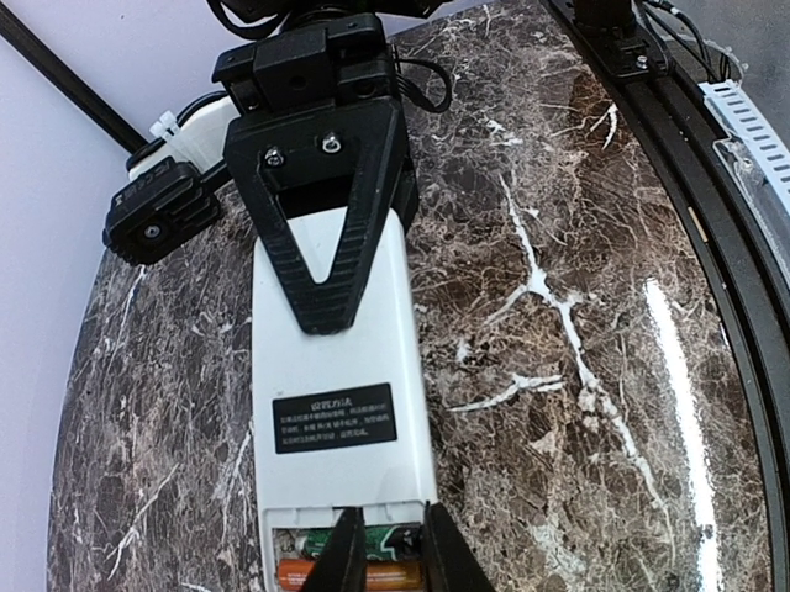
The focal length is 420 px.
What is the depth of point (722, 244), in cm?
21.7
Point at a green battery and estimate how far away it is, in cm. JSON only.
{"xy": [388, 543], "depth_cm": 10.1}
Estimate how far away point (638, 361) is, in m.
0.22
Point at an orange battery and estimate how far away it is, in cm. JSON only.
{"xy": [385, 574], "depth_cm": 9.7}
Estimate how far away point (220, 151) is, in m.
0.17
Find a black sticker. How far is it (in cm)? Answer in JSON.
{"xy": [354, 416], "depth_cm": 11.6}
